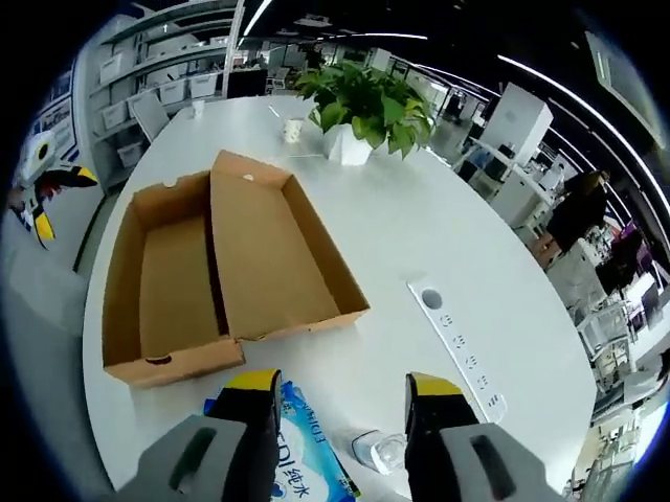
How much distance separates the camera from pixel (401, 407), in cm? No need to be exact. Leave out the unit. 24
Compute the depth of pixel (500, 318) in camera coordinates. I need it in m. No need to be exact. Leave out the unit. 0.37
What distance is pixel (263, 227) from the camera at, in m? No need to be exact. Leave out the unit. 0.29
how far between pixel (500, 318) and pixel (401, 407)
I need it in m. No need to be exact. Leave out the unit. 0.30
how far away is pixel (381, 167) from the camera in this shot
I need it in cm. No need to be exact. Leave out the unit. 62
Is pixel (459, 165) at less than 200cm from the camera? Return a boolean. False
